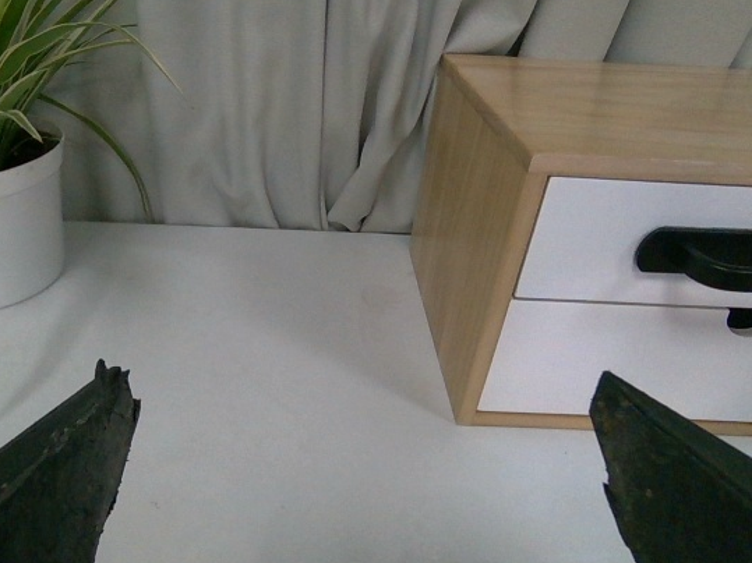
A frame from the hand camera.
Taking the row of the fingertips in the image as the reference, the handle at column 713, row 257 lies above it.
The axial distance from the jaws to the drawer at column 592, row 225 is 208 mm.
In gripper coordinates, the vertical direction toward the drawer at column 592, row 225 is down.
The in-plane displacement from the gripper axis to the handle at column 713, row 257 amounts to 210 mm to the right and 69 mm down.
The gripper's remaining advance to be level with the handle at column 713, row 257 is 186 mm.
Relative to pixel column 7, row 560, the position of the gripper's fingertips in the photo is higher.
